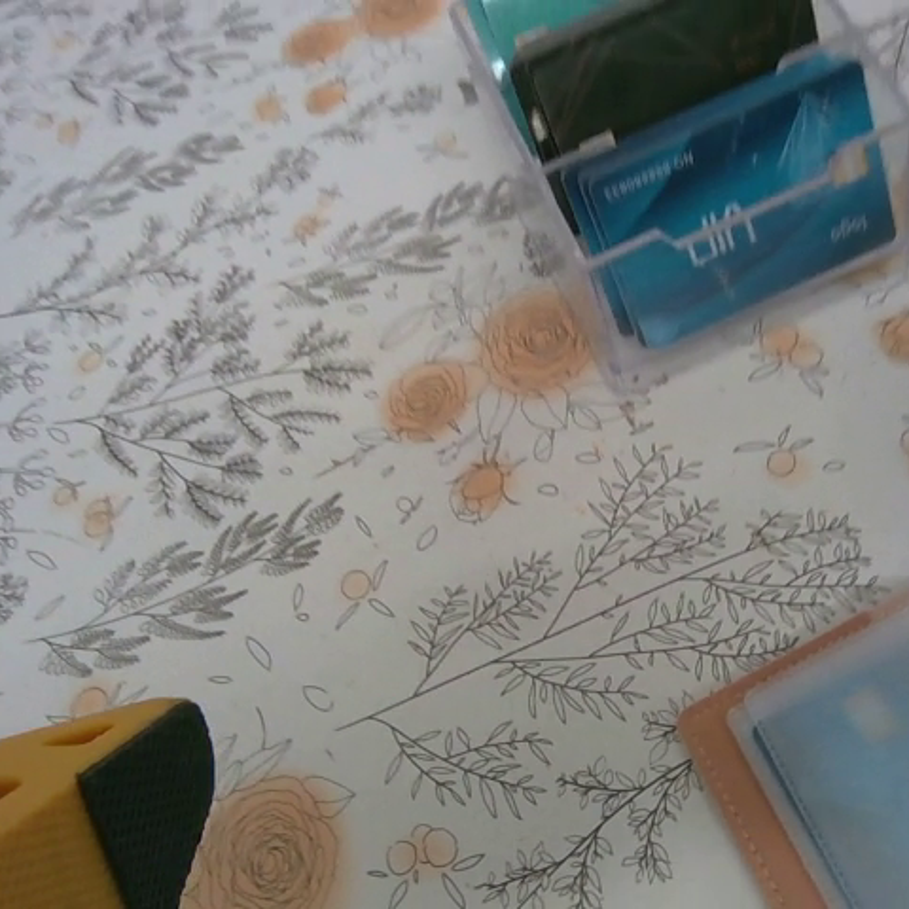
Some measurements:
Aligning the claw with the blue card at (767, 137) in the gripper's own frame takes 5.8 centimeters to the right and 6.3 centimeters up.
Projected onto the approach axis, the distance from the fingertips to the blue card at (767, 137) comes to 16.2 centimeters.
